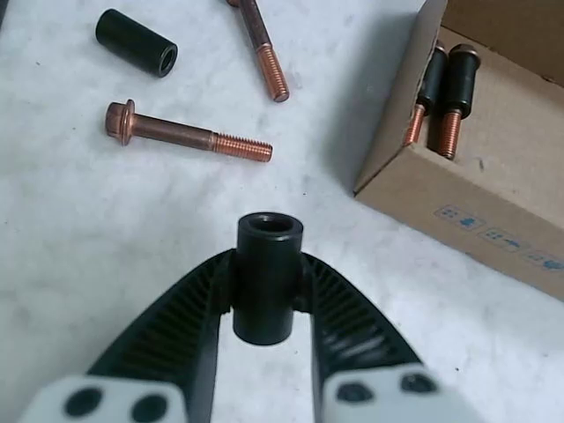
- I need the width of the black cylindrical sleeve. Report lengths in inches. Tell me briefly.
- I'd say 0.9 inches.
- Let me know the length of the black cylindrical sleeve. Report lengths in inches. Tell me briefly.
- Roughly 1.7 inches.
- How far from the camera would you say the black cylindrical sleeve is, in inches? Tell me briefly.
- The camera is 4.7 inches from the black cylindrical sleeve.
